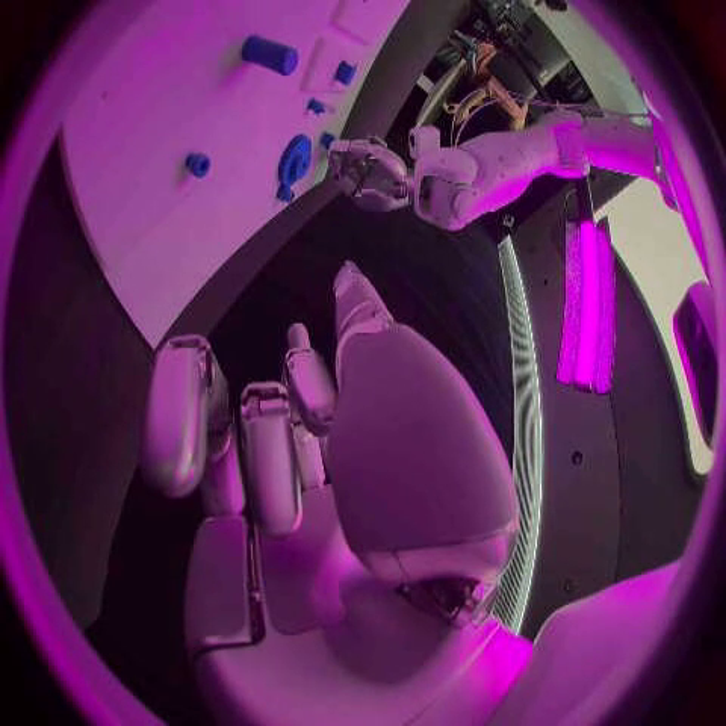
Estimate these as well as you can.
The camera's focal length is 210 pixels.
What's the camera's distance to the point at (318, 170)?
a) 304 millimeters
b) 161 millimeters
a
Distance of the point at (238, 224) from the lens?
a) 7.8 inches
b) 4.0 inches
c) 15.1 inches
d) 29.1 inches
a
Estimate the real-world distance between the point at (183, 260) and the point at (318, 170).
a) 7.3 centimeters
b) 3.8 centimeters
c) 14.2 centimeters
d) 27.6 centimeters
d
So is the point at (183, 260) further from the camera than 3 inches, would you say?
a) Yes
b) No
a
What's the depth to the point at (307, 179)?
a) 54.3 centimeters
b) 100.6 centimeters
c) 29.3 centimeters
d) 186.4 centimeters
c
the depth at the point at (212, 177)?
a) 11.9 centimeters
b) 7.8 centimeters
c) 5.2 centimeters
a
